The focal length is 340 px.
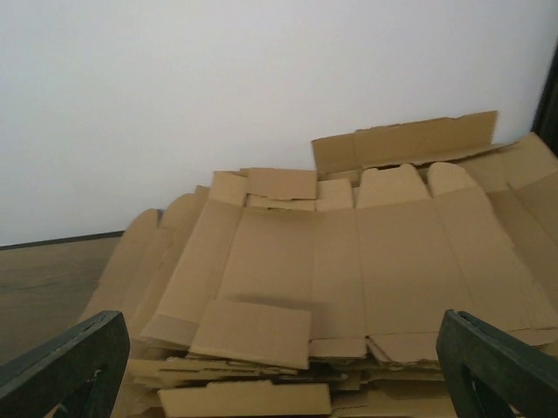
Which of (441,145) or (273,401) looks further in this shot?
(441,145)

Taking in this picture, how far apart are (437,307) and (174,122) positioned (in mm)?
370

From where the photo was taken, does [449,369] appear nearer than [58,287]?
Yes

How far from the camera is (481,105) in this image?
0.422 metres

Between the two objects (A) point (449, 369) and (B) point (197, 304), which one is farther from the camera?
(B) point (197, 304)

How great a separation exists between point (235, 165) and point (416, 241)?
26.0cm

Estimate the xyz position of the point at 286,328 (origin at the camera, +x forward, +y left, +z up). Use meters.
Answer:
(0.268, -0.007, -0.095)

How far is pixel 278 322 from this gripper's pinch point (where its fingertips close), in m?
0.186

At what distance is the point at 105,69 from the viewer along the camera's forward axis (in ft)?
1.319

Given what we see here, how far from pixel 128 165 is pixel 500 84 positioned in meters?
0.497

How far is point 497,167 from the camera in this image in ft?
1.404

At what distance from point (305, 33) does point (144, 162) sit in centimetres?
27.7

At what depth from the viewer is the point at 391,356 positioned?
0.805 feet

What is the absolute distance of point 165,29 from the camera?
374 millimetres

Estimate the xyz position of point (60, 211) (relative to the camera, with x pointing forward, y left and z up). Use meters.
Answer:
(0.543, 0.349, -0.004)

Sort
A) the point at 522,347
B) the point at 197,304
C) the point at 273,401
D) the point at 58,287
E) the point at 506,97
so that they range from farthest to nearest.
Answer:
the point at 58,287 → the point at 506,97 → the point at 197,304 → the point at 273,401 → the point at 522,347

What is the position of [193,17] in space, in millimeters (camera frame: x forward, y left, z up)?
(367, 91, 208)

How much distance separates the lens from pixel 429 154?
45.2 cm

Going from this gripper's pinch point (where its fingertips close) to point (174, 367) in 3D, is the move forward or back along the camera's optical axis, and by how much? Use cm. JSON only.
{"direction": "forward", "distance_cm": 16.7}

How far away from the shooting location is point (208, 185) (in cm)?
50.5

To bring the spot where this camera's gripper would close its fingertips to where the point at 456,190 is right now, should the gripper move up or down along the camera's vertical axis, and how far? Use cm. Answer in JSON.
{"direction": "up", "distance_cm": 5.6}

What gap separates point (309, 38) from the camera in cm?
37.9

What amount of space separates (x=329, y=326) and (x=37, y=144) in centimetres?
45.8

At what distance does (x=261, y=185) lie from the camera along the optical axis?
42.5 centimetres

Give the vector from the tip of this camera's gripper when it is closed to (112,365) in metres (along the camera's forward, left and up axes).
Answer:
(-0.007, 0.045, -0.006)

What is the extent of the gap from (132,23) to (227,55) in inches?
4.23

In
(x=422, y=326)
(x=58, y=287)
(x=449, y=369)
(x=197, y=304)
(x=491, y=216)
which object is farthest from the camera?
(x=58, y=287)
